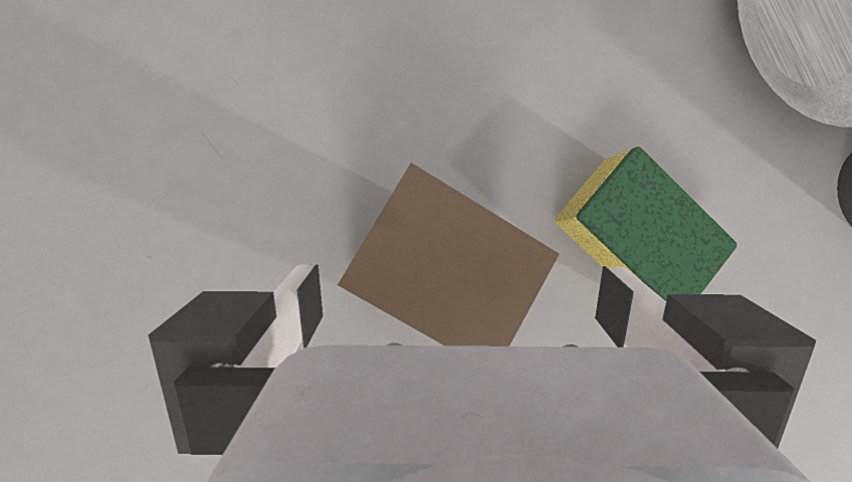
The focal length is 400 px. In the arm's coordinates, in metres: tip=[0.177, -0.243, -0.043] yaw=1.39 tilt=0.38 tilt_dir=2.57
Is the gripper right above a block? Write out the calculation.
Block: at (448, 265)
Going straight down, the gripper lands at: (446, 286)
Error right in the image: about 0.002 m
Error up in the image: about 0.008 m
Image right, in the arm's axes = (cos(yaw), sin(yaw)) = (cos(1.39), sin(1.39)) = (0.180, 0.984)
Image up, in the arm's axes = (-sin(yaw), cos(yaw)) = (-0.984, 0.180)
Move = error right * image right + error up * image up = 0.002 * (0.180, 0.984) + 0.008 * (-0.984, 0.180) = (-0.008, 0.003) m
New position = tip + move = (0.177, -0.243) + (-0.008, 0.003) = (0.169, -0.240) m
Length of the move = sqrt((-0.008)^2 + 0.003^2) = 0.009 m
Lined up (within 0.02 m)? 0.009 < 0.02, so yes
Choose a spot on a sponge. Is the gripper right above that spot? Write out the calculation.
Sponge: at (646, 226)
Going straight down, the gripper lands at: (446, 286)
Error right in the image: about 0.134 m
Error up in the image: about 0.030 m
Image right, in the arm's axes = (cos(yaw), sin(yaw)) = (cos(1.39), sin(1.39)) = (0.180, 0.984)
Image up, in the arm's axes = (-sin(yaw), cos(yaw)) = (-0.984, 0.180)
Move = error right * image right + error up * image up = 0.134 * (0.180, 0.984) + 0.030 * (-0.984, 0.180) = (-0.005, 0.137) m
New position = tip + move = (0.177, -0.243) + (-0.005, 0.137) = (0.172, -0.106) m
Length of the move = sqrt((-0.005)^2 + 0.137^2) = 0.137 m
Lined up (within 0.02 m)? 0.137 >= 0.02, so no
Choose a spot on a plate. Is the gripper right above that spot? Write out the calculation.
Plate: at (804, 53)
Going straight down, the gripper lands at: (446, 286)
Error right in the image: about 0.288 m
Error up in the image: about 0.161 m
Image right, in the arm's axes = (cos(yaw), sin(yaw)) = (cos(1.39), sin(1.39)) = (0.180, 0.984)
Image up, in the arm's axes = (-sin(yaw), cos(yaw)) = (-0.984, 0.180)
Move = error right * image right + error up * image up = 0.288 * (0.180, 0.984) + 0.161 * (-0.984, 0.180) = (-0.107, 0.312) m
New position = tip + move = (0.177, -0.243) + (-0.107, 0.312) = (0.070, 0.069) m
Length of the move = sqrt((-0.107)^2 + 0.312^2) = 0.330 m
Lined up (within 0.02 m)? 0.330 >= 0.02, so no
